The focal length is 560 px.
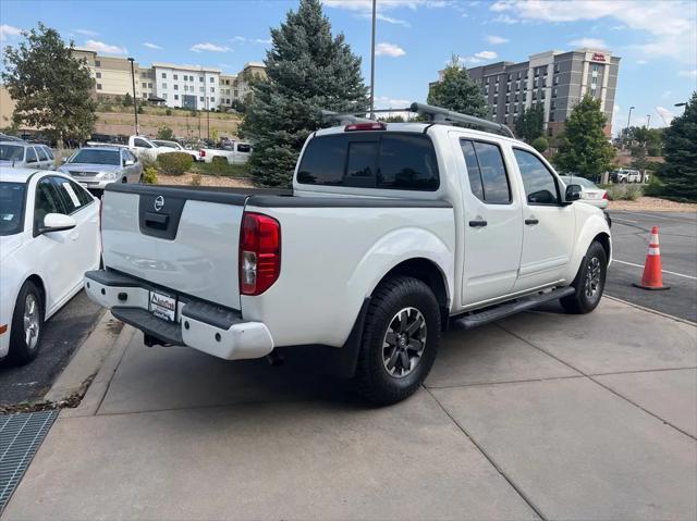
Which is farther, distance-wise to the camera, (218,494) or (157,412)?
(157,412)

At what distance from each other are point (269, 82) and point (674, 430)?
1786 cm

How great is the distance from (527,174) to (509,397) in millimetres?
2124

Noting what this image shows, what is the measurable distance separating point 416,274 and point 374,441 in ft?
4.03

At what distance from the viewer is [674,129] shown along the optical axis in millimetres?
29641

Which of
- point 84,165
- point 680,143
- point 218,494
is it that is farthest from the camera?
point 680,143

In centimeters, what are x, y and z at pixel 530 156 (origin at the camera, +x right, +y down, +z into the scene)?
(173, -99, 532)

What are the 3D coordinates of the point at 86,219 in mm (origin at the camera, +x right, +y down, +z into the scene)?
(-2913, -460, 6246)

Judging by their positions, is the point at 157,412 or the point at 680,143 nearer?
the point at 157,412

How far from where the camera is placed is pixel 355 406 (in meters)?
3.89

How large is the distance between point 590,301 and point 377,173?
10.9 feet

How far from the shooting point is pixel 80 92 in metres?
30.3

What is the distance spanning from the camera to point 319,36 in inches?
738

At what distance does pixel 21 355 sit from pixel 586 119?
33.0 m

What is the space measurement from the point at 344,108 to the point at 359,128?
14.4 meters

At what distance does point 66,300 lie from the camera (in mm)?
5504

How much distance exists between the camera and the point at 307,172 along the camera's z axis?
5156mm

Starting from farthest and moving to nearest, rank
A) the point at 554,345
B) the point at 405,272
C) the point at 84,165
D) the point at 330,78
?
the point at 330,78 > the point at 84,165 > the point at 554,345 > the point at 405,272

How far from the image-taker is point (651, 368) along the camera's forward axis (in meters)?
4.82

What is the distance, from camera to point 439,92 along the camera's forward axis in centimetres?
2578

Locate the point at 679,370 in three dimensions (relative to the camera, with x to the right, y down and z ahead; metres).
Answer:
(2.83, 0.94, 4.80)

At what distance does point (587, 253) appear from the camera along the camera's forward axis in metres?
6.10

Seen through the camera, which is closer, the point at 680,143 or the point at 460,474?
the point at 460,474
